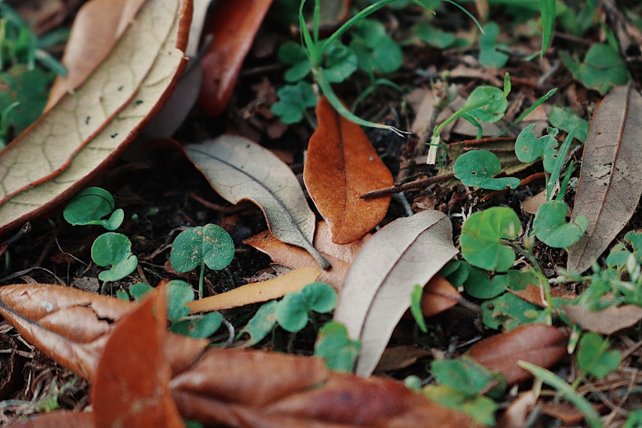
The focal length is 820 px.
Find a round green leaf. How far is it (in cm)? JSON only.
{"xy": [490, 238], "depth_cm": 23.8}
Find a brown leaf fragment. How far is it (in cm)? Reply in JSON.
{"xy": [344, 176], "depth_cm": 26.8}
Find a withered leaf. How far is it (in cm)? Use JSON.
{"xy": [390, 280], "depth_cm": 23.5}
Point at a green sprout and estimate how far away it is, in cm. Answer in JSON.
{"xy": [201, 250], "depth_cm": 25.4}
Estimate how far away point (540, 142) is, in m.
0.257
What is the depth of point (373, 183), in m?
0.267
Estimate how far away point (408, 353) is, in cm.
23.3
